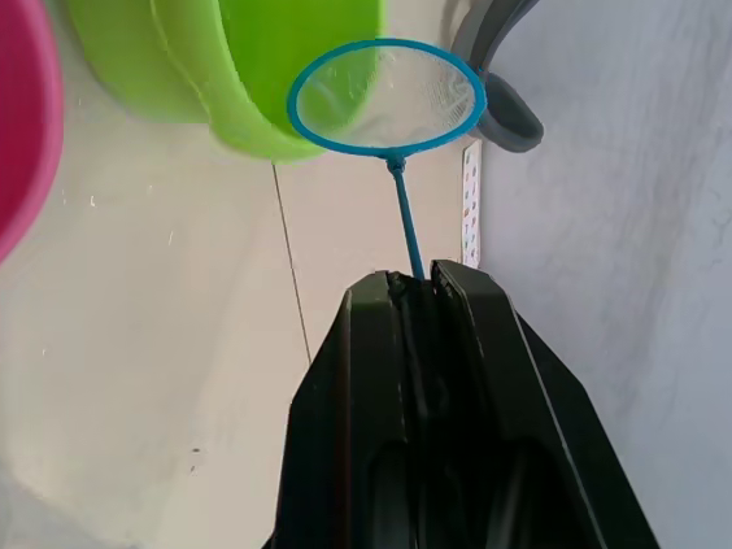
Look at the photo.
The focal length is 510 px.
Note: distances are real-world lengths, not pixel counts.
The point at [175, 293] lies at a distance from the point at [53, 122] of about 151 mm.
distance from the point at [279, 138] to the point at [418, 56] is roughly 67 mm
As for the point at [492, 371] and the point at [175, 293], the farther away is the point at [175, 293].
